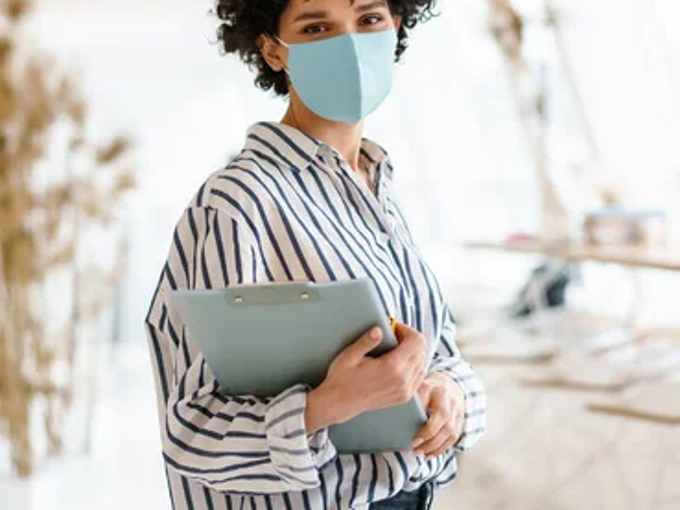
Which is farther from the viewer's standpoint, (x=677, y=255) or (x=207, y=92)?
(x=207, y=92)

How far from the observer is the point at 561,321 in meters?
5.25

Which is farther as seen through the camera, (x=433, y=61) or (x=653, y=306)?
(x=433, y=61)

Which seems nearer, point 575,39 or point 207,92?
point 575,39

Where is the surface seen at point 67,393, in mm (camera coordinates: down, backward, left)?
(728, -6317, 1436)

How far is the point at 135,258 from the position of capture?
11539 millimetres

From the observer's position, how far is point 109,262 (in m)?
10.9

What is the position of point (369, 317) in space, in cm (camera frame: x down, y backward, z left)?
(6, -117, -3)

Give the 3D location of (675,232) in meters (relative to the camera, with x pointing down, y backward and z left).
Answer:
(-0.10, -5.34, -1.50)

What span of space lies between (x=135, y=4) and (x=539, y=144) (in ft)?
11.4

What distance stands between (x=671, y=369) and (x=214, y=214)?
3041 millimetres

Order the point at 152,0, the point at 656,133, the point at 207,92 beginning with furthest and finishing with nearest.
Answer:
the point at 207,92 > the point at 152,0 > the point at 656,133

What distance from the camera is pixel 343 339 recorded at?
1197 mm

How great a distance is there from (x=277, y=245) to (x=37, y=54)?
17.9 ft

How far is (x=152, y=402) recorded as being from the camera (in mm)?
8806

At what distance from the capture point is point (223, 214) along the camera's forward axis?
1221 millimetres

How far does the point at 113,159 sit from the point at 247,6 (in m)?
5.17

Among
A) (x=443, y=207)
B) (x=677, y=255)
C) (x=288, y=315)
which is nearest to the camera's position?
(x=288, y=315)

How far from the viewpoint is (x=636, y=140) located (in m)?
5.81

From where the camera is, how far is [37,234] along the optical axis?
6194 mm

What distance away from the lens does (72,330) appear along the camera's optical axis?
6618mm

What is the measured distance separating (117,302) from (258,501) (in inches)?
399

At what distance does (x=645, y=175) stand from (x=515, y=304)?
142 cm
